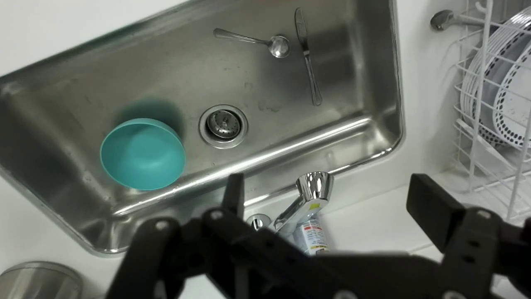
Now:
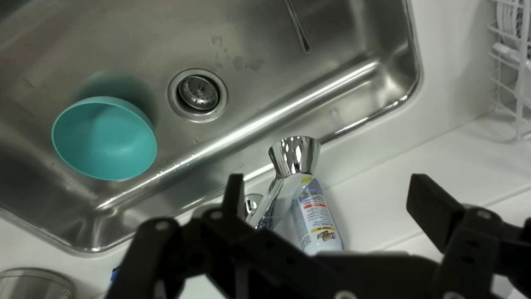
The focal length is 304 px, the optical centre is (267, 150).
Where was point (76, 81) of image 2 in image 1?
[126, 103]
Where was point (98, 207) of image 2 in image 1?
[116, 212]
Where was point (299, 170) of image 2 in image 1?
[320, 195]
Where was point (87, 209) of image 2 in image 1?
[106, 213]
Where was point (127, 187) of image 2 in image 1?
[144, 198]
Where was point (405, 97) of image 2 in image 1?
[389, 149]
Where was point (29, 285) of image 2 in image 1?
[45, 278]
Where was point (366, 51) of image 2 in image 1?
[363, 109]
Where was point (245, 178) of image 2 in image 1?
[252, 201]
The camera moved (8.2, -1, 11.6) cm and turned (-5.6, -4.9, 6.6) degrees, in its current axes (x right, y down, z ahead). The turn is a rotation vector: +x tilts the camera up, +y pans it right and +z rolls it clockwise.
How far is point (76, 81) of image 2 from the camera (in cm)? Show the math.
In image 1: (126, 103)
Lens distortion: small
Corrected for the turn = (126, 103) rotated by (5.6, 4.9, -6.6) degrees = (148, 89)
Shift in x = 148 - 76 = 72 px
Pixels from centre = 148 - 267 = -119 px
Depth = (focal length * move right - pixels from centre * move ahead) / shift = (304 * 8.2 - (-119) * 11.6) / 72 = (2492.8 - (-1380.4)) / 72 = 3873.2 / 72 = 53.8 cm
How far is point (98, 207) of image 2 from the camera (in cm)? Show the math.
In image 1: (116, 212)
Lens distortion: small
Corrected for the turn = (116, 212) rotated by (5.6, 4.9, -6.6) degrees = (155, 194)
Shift in x = 155 - 98 = 57 px
Pixels from centre = 155 - 267 = -112 px
Depth = (focal length * move right - pixels from centre * move ahead) / shift = (304 * 8.2 - (-112) * 11.6) / 57 = (2492.8 - (-1299.2)) / 57 = 3792 / 57 = 66.5 cm
